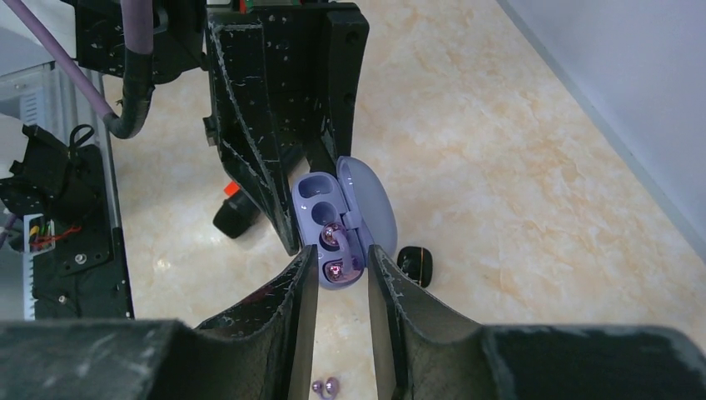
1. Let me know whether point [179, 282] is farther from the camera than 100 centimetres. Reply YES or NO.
NO
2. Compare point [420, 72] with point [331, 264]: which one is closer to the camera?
point [331, 264]
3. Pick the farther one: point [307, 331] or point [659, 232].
point [659, 232]
